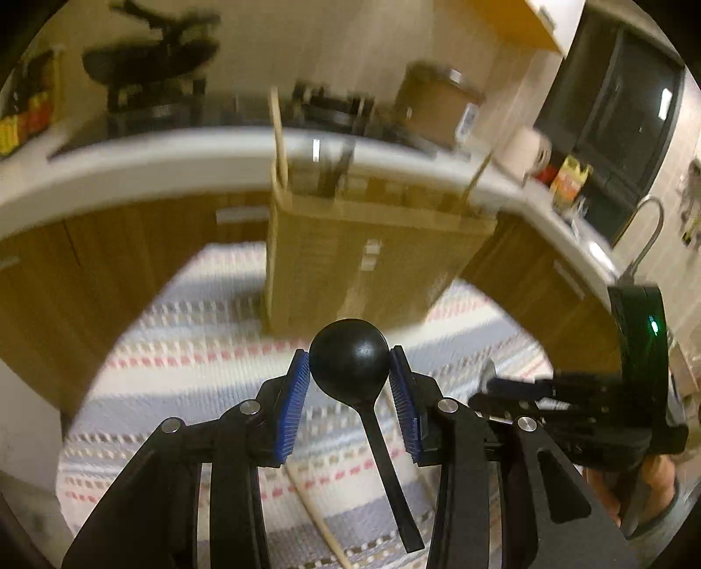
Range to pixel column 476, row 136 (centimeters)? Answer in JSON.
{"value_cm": 106.5}
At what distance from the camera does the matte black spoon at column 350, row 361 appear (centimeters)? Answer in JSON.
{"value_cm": 11.3}
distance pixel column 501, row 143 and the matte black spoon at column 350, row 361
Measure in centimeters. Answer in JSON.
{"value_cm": 136.2}
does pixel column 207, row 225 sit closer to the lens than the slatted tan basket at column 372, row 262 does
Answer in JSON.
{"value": false}
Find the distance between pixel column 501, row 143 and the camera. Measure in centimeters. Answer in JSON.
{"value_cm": 100.0}
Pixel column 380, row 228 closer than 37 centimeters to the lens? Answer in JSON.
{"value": true}
